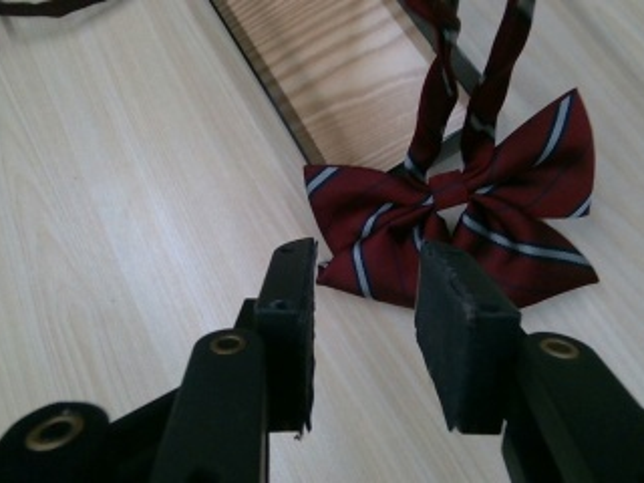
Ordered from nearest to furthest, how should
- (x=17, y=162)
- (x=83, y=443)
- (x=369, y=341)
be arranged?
(x=83, y=443)
(x=369, y=341)
(x=17, y=162)

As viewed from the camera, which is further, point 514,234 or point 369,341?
point 369,341

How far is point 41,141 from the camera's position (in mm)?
278

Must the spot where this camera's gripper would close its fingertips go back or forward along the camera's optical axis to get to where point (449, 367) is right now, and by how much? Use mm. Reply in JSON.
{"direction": "back", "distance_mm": 34}

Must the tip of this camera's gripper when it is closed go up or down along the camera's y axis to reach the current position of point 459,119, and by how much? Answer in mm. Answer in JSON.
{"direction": "up", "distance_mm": 72}

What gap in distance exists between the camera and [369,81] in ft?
0.82

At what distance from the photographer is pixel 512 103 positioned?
248 millimetres

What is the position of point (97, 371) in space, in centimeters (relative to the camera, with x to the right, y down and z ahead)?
(-12.5, 7.2, 24.3)

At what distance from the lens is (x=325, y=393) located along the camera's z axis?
0.23 meters

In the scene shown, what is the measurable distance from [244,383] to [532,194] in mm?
180

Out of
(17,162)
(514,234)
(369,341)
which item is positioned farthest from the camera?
(17,162)

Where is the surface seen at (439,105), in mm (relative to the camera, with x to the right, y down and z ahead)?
(46, -53, 172)

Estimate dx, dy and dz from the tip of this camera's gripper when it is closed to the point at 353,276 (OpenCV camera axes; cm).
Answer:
(0.6, 1.1, 10.3)

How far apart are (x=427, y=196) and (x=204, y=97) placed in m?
0.16

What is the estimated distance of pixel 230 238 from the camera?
9.84 inches

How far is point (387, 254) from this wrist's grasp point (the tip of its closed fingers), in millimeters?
100

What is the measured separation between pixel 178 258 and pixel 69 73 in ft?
0.50

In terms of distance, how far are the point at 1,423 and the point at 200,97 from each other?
21.9cm

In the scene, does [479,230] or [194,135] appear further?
[194,135]

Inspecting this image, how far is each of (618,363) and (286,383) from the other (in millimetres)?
209

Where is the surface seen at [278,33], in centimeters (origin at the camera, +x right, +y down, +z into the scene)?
(-2.6, -12.6, 26.3)

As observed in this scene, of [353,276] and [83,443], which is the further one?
[353,276]

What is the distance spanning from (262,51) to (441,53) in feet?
0.48

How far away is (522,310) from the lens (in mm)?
225

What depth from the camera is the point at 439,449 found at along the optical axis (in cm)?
21.6

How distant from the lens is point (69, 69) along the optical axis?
287 mm

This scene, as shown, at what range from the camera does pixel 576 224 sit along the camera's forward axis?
0.23m
